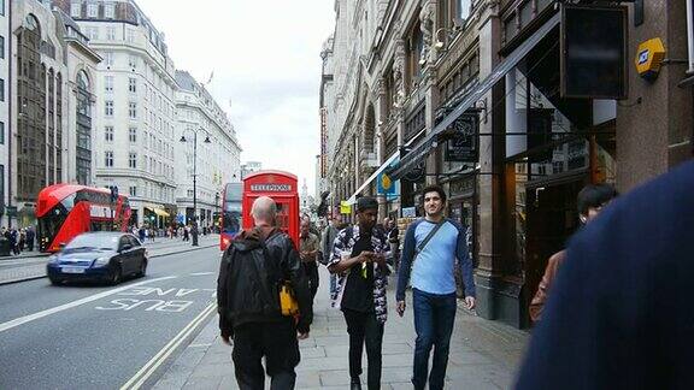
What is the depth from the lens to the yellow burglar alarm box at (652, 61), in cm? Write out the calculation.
Opposite edges: (658, 37), (644, 78)
Actual span parallel to the image plane ≈ 41.0 cm
Span in pixels = sqrt((658 - 644)^2 + (78 - 37)^2) = 43 px
Focal length ≈ 630 px
Distance = focal length * actual span / span in pixels = 630 * 41.0 / 43 = 600.7 cm
